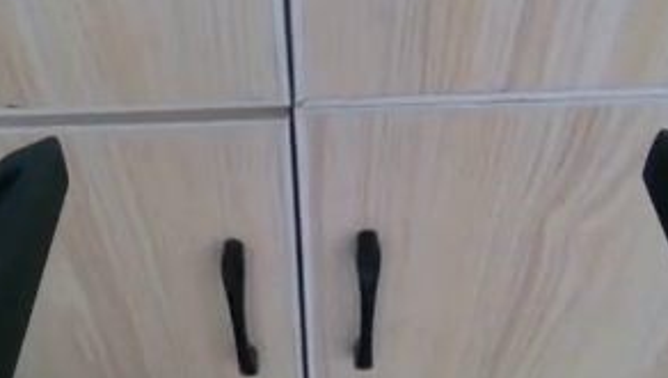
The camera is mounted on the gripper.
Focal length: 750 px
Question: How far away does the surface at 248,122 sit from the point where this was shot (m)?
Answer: Its depth is about 0.345m.

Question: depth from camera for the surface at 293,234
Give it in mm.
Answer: Looks like 416mm.

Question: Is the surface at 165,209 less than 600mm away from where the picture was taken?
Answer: Yes

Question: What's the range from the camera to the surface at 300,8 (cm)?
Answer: That's 29.6cm.

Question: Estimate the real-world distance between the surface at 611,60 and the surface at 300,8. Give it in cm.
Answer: The distance is about 13.9cm.

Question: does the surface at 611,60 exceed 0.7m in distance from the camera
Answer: No

